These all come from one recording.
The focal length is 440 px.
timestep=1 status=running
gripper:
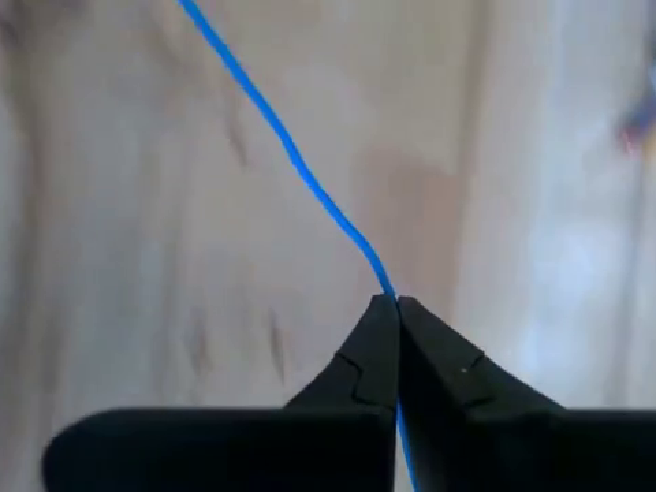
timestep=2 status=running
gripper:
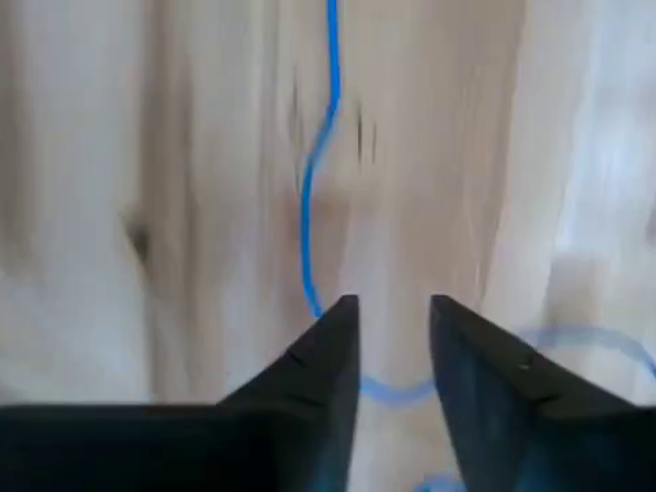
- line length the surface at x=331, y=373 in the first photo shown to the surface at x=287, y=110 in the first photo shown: 80 mm
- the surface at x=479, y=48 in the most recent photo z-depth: 152 mm
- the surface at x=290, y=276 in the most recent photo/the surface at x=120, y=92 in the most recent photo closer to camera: the surface at x=120, y=92 in the most recent photo
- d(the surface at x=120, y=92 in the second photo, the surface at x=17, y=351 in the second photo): 71 mm
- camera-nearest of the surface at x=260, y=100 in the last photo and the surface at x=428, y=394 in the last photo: the surface at x=260, y=100 in the last photo
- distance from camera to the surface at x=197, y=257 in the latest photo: 130 mm
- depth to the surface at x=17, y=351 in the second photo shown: 117 mm
